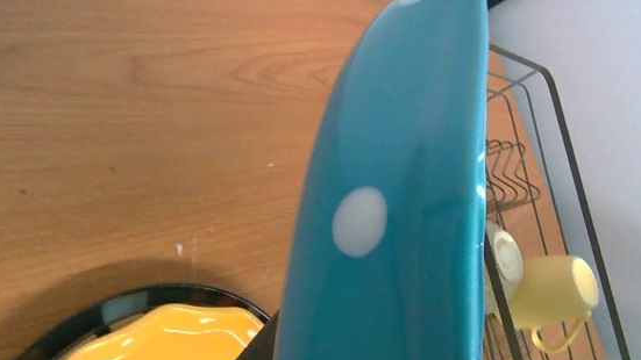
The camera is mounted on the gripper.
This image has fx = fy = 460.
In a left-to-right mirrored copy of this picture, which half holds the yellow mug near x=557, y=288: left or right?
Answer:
Left
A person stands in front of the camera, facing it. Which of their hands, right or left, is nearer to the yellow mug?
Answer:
Left
